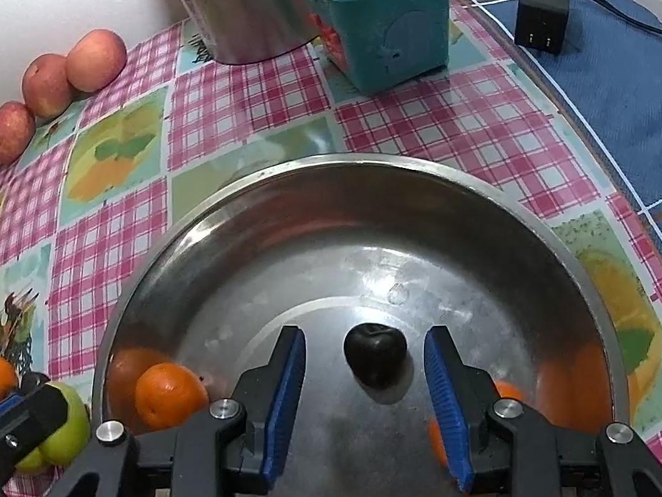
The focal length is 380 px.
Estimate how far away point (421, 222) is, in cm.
17.5
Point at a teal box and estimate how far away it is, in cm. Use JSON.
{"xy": [379, 9], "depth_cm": 17.8}
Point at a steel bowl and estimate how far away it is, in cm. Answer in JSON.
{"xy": [326, 244], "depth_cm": 18.8}
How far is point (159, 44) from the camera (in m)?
0.337
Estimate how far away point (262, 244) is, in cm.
18.8
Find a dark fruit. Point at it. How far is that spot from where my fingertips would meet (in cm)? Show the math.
Where the fingertips would meet: pixel (364, 344), depth ≈ 12.9 cm
Dark fruit: pixel (375, 349), depth ≈ 14.4 cm
Forward = object depth - fingertip depth = 14.4 - 12.9 = 1.5 cm
Right of the fingertips ≈ 0.4 cm
Down from the fingertips ≈ 0.6 cm
Distance = sqrt(forward^2 + right^2 + down^2) = sqrt(1.5^2 + 0.4^2 + 0.6^2) = 1.7 cm
